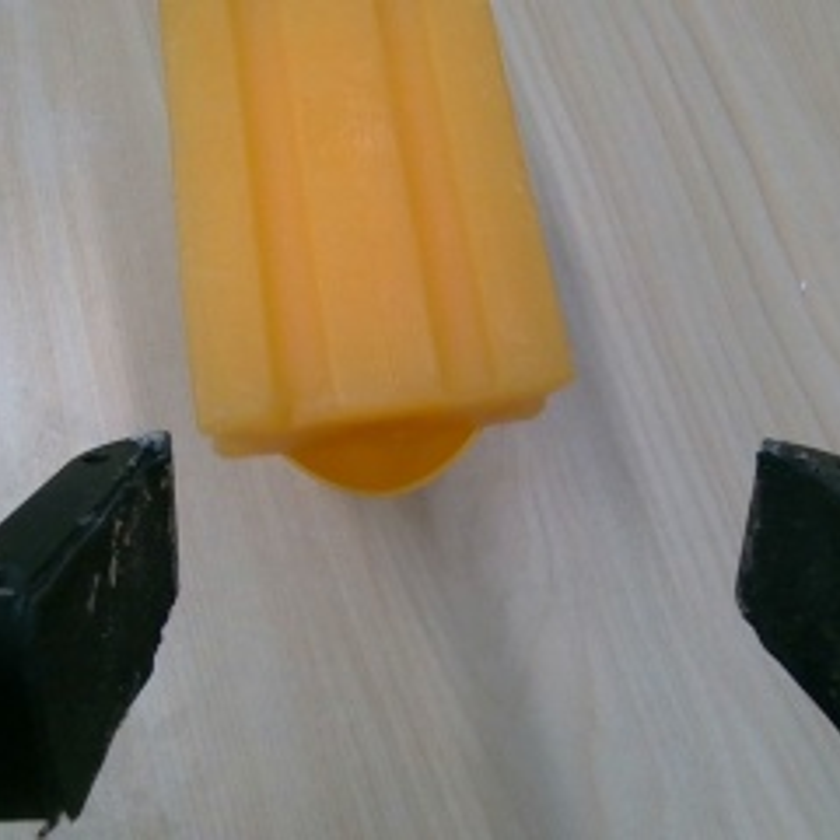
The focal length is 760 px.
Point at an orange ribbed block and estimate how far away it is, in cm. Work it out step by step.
Pixel: (372, 313)
Endpoints: (180, 255), (536, 225)
Apparent span = sqrt((536 - 180)^2 + (255 - 225)^2) = 357 px
Actual span: about 7.1 cm
Depth = focal length * actual span / apparent span = 760 * 7.1 / 357 = 15.1 cm
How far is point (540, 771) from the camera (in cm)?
20.7
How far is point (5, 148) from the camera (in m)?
0.245
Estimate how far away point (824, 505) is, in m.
0.081
